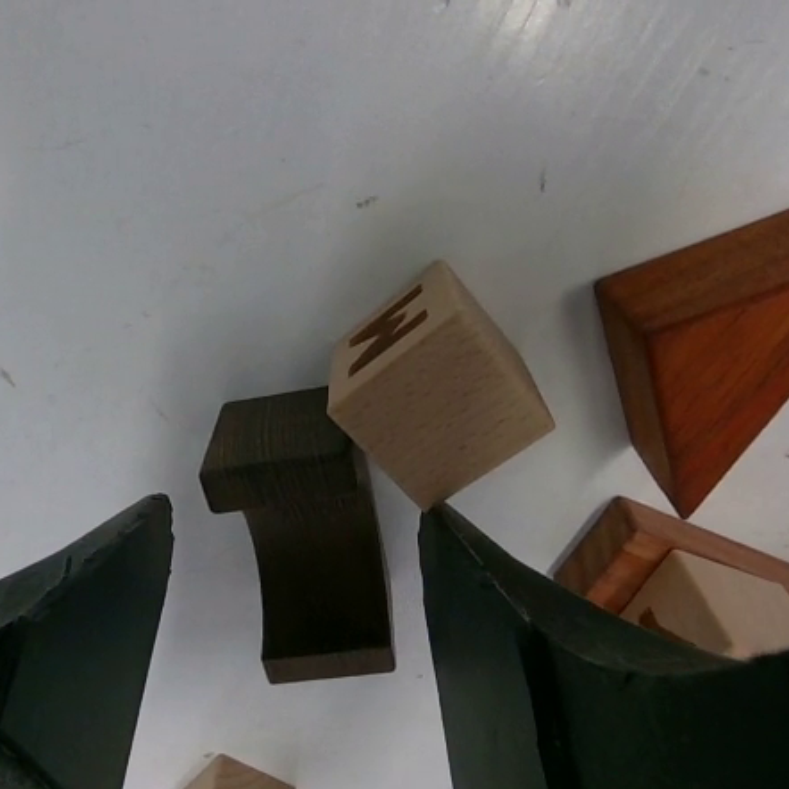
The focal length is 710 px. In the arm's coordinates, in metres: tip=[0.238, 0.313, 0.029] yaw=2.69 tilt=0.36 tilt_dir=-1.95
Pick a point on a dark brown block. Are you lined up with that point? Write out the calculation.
Dark brown block: pixel (281, 465)
Where the gripper would land: (293, 504)
Offset right in the image ≈ -0.001 m
Offset up in the image ≈ 0.018 m
Image right, in the arm's axes = (cos(yaw), sin(yaw)) = (cos(2.69), sin(2.69)) = (-0.900, 0.436)
Image up, in the arm's axes = (-sin(yaw), cos(yaw)) = (-0.436, -0.900)
Move = offset right × image right + offset up × image up = -0.001 × (-0.900, 0.436) + 0.018 × (-0.436, -0.900) = (-0.007, -0.017) m
Goal = tip + move = (0.238, 0.313) + (-0.007, -0.017) = (0.231, 0.296) m
Distance to move = √((-0.007)² + (-0.017)²) = 0.018 m
Lined up (within 0.02 m)? 0.018 < 0.02, so yes
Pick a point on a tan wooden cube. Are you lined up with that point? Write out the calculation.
Tan wooden cube: pixel (432, 391)
Where the gripper would land: (293, 504)
Offset right in the image ≈ 0.025 m
Offset up in the image ≈ 0.035 m
Image right, in the arm's axes = (cos(yaw), sin(yaw)) = (cos(2.69), sin(2.69)) = (-0.900, 0.436)
Image up, in the arm's axes = (-sin(yaw), cos(yaw)) = (-0.436, -0.900)
Move = offset right × image right + offset up × image up = 0.025 × (-0.900, 0.436) + 0.035 × (-0.436, -0.900) = (-0.038, -0.021) m
Goal = tip + move = (0.238, 0.313) + (-0.038, -0.021) = (0.200, 0.292) m
Distance to move = √((-0.038)² + (-0.021)²) = 0.043 m
Lined up (within 0.02 m)? 0.043 ≥ 0.02, so no
